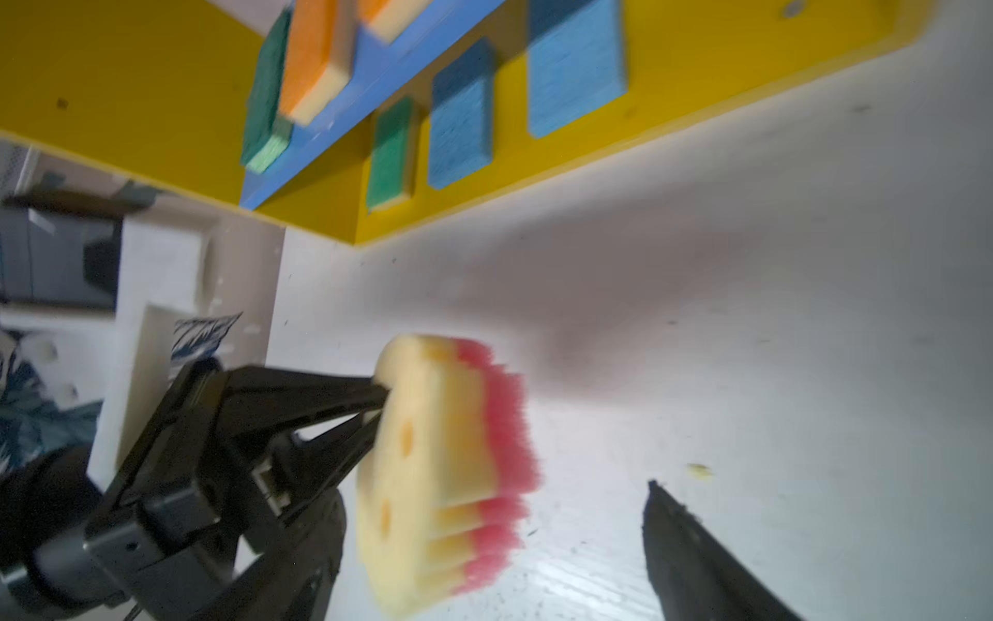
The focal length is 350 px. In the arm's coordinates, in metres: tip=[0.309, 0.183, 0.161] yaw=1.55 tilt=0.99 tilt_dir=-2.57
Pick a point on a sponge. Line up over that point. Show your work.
Sponge: pixel (430, 472)
Going straight down, the gripper lands at: (657, 458)
Gap right in the image ≈ -0.026 m
Gap up in the image ≈ 0.005 m, ignoring height (the point only appears below the landing spot because of the viewpoint)
Image right, in the arm's axes = (cos(yaw), sin(yaw)) = (cos(1.55), sin(1.55)) = (0.021, 1.000)
Image up, in the arm's axes = (-sin(yaw), cos(yaw)) = (-1.000, 0.021)
Move = gap right × image right + gap up × image up = -0.026 × (0.021, 1.000) + 0.005 × (-1.000, 0.021) = (-0.006, -0.026) m
Target = tip + move = (0.309, 0.183) + (-0.006, -0.026) = (0.303, 0.157) m
Distance to move = √((-0.006)² + (-0.026)²) = 0.027 m
Lined up before moving (within 0.02 m)? 0.027 ≥ 0.02, so no
